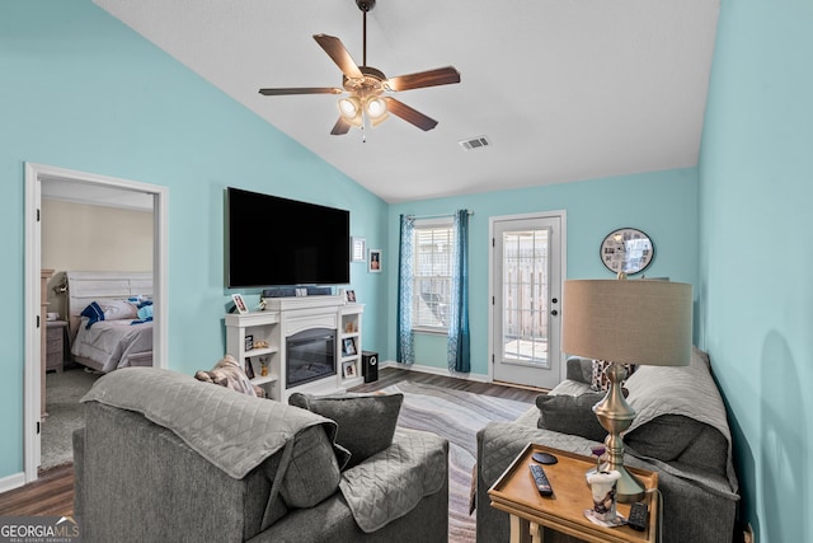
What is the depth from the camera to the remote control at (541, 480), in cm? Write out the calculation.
Edges: (532, 463), (548, 497)
Physical span parallel to the image plane: about 12.5 cm
Span in the image = sqrt((548 - 532)^2 + (497 - 463)^2) = 38 px
Focal length: about 410 px
Distance = focal length * physical span / span in the image = 410 * 12.5 / 38 = 134.9 cm
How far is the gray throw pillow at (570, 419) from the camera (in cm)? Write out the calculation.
Edges: (537, 427), (603, 427)
Physical span parallel to the image plane: about 28.6 cm
Span in the image = 603 - 537 = 66 px
Distance = focal length * physical span / span in the image = 410 * 28.6 / 66 = 177.7 cm
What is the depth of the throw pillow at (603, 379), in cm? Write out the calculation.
Edges: (591, 368), (636, 368)
Physical span parallel to the image plane: about 33.5 cm
Span in the image = 636 - 591 = 45 px
Distance = focal length * physical span / span in the image = 410 * 33.5 / 45 = 305.2 cm
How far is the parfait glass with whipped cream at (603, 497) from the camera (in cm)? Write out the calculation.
Edges: (604, 471), (603, 525)
Physical span parallel to the image plane: about 15.7 cm
Span in the image = sqrt((604 - 603)^2 + (525 - 471)^2) = 54 px
Distance = focal length * physical span / span in the image = 410 * 15.7 / 54 = 119.2 cm
